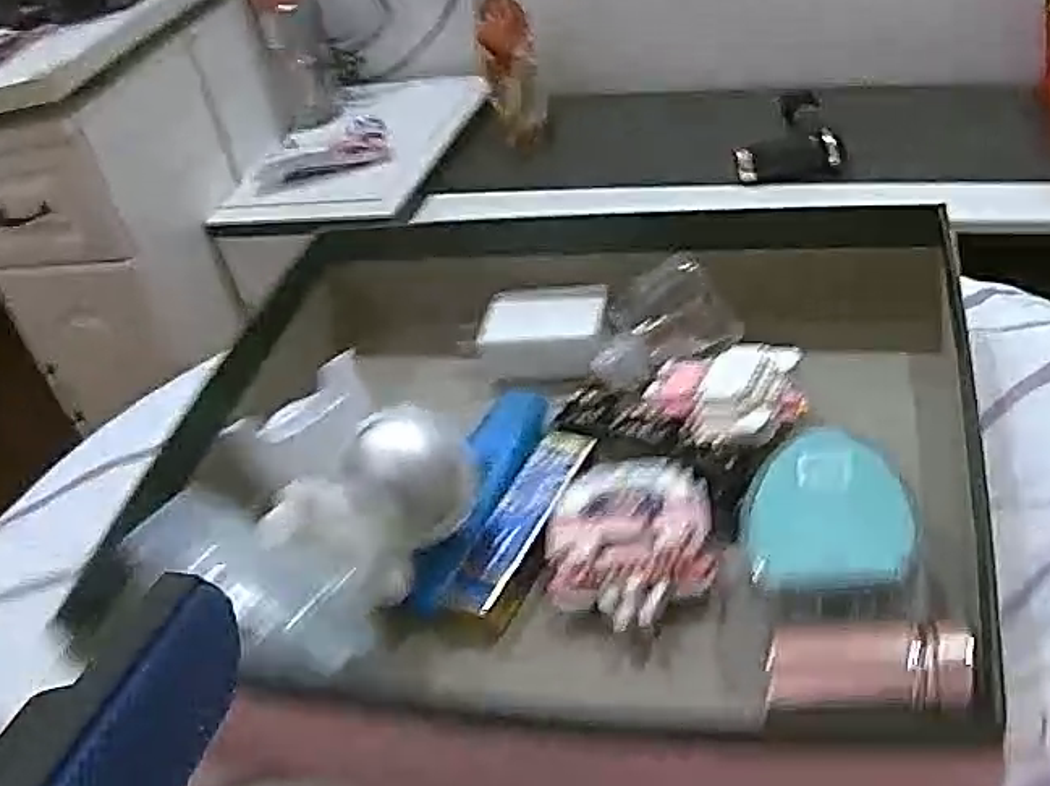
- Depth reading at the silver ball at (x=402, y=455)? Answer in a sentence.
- The picture puts the silver ball at (x=402, y=455) at a depth of 311 millimeters.
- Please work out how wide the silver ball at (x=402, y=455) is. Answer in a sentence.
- From the image, the width of the silver ball at (x=402, y=455) is estimated at 45 millimeters.
